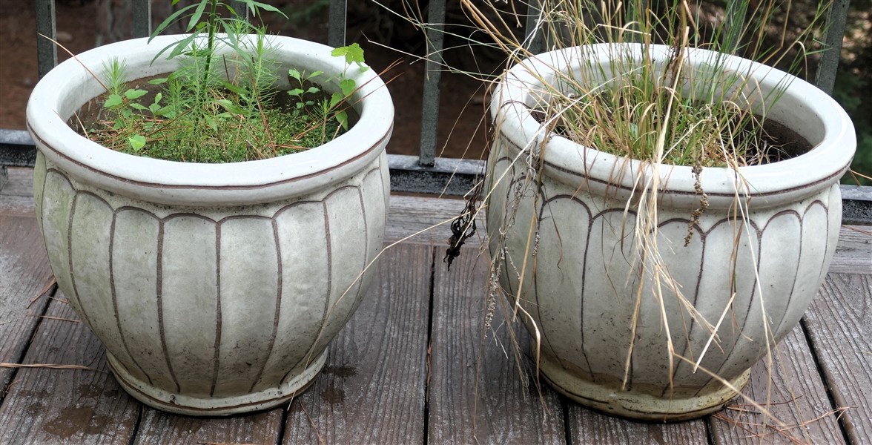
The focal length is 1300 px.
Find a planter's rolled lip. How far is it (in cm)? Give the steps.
Position in the image: (202, 174)
Edges: (27, 124), (385, 141)
Size in pixels = sqrt((385 - 27)^2 + (141 - 124)^2) = 358 px
True size ≈ 36.3 cm
Depth = focal length * true size / size in pixels = 1300 * 36.3 / 358 = 131.8 cm
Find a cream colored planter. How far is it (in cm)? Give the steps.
Position in the image: (210, 242)
Edges: (35, 196), (367, 285)
Size in pixels = sqrt((367 - 35)^2 + (285 - 196)^2) = 344 px
True size ≈ 35.7 cm
Depth = focal length * true size / size in pixels = 1300 * 35.7 / 344 = 134.9 cm
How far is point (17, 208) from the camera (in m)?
1.834
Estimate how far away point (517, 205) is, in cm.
136.2
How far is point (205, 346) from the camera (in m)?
1.368
